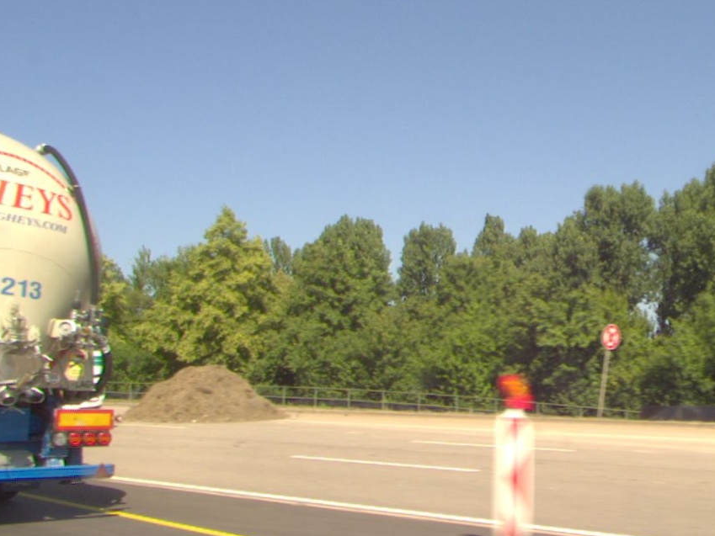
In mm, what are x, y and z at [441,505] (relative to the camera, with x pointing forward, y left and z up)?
(10292, -1062, -2892)

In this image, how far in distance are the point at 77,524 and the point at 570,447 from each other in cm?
1119

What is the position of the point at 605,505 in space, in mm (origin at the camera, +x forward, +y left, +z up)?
(9997, -3144, -2898)

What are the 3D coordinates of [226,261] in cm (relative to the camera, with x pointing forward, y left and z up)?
(4828, 703, 29)

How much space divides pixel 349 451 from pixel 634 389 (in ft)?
64.0

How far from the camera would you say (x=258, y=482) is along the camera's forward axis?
12.8 metres

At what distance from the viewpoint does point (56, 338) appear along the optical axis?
768cm

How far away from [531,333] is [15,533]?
31256 mm

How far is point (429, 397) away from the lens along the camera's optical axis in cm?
4075

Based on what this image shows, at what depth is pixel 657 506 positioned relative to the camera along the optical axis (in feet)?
32.2

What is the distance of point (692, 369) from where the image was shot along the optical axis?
31248 millimetres

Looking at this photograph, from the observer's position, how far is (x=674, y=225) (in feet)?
207

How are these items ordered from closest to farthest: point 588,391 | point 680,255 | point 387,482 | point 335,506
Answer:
point 335,506, point 387,482, point 588,391, point 680,255

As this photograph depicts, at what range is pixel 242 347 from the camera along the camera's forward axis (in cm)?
4677

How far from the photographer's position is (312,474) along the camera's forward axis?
13553mm

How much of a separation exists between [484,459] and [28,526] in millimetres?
8716

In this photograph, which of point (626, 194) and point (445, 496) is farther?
point (626, 194)

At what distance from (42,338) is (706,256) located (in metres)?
56.3

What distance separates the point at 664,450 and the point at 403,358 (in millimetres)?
26407

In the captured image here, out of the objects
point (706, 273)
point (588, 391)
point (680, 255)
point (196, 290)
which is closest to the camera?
point (588, 391)

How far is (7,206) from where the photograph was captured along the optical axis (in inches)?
304

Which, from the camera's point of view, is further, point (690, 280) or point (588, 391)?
point (690, 280)
